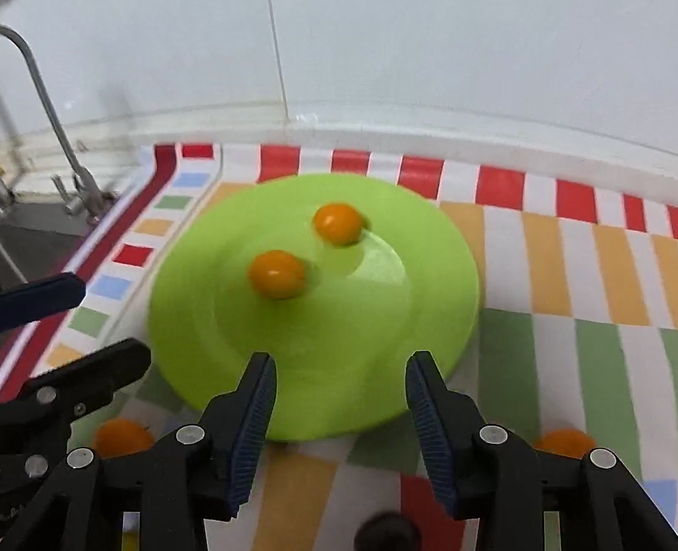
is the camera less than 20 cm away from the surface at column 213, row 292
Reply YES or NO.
NO.

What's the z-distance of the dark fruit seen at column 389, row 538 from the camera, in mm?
About 136 mm.

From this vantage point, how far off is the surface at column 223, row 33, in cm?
About 28.9 cm.

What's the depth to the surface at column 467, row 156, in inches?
About 12.4 in.

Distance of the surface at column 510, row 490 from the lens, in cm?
About 5.9 cm.

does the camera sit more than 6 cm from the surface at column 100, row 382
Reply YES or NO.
YES.

